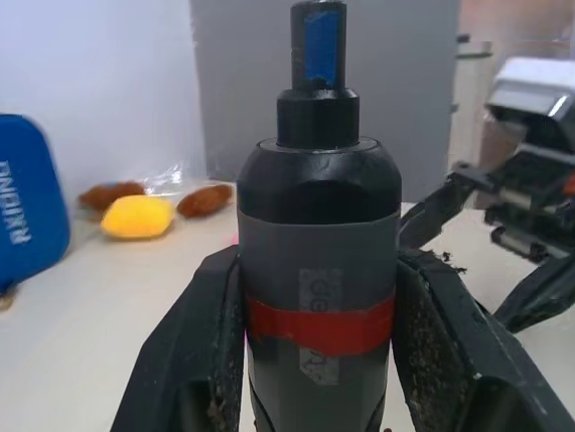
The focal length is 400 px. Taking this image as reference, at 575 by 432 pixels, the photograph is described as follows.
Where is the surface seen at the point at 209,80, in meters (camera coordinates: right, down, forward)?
(-0.175, -0.306, 0.895)

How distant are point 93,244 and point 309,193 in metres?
0.56

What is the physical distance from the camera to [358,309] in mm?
76

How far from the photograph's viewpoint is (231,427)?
6.7 centimetres

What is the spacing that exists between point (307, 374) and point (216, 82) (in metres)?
0.89

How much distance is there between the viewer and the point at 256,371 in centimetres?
8.9

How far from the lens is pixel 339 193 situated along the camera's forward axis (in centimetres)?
7.2

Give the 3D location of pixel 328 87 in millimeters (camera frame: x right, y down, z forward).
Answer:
(8, -25, 76)

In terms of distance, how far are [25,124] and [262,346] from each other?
482mm

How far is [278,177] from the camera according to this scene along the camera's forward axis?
74mm

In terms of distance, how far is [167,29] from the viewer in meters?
0.81

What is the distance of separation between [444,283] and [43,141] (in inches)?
20.23

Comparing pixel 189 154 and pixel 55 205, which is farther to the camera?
pixel 189 154

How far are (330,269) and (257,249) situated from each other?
15 mm

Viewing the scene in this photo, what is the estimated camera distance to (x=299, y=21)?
0.07m

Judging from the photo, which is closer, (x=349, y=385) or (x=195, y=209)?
(x=349, y=385)

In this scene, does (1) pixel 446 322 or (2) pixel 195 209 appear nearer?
(1) pixel 446 322

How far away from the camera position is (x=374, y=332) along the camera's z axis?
0.261ft

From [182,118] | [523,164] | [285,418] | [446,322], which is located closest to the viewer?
[446,322]

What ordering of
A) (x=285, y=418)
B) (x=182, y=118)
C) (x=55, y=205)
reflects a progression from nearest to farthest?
(x=285, y=418)
(x=55, y=205)
(x=182, y=118)

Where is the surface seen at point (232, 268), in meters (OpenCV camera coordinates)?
(-0.012, 0.011, 0.085)

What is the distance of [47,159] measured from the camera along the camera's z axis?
47.0 cm

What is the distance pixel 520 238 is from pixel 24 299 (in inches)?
18.24
